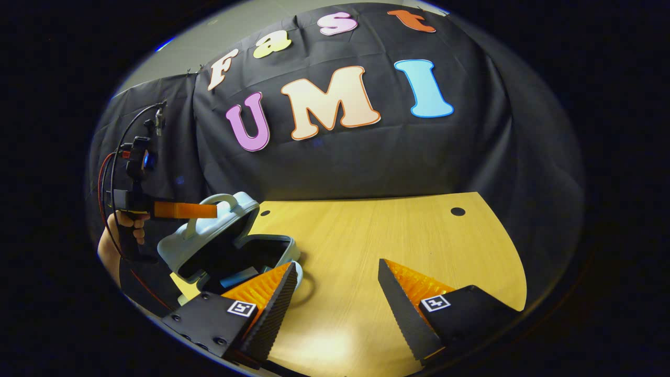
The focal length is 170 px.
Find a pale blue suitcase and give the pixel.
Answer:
[220, 237]

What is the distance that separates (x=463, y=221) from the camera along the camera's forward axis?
45.8 centimetres

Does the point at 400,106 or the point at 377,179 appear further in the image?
the point at 377,179

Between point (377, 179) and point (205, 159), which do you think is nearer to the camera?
point (377, 179)

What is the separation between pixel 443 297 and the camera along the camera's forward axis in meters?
0.063

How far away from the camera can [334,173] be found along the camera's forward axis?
75.4 cm

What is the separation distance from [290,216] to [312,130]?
1.473 ft

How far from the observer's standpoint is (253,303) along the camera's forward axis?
2.68 inches

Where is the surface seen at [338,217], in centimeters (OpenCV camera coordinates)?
(2.1, 11.2, 67.7)

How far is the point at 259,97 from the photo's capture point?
62.4 cm

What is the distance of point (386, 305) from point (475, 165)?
740 millimetres

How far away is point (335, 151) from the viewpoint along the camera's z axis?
0.708m

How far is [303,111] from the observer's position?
2.121 ft

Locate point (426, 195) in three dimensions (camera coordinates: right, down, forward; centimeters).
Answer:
(42.5, 1.2, 68.9)

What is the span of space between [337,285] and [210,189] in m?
1.166

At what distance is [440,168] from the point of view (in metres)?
0.619

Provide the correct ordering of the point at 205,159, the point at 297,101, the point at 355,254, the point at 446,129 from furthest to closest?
the point at 205,159
the point at 297,101
the point at 446,129
the point at 355,254

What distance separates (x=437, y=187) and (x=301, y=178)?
64.5cm
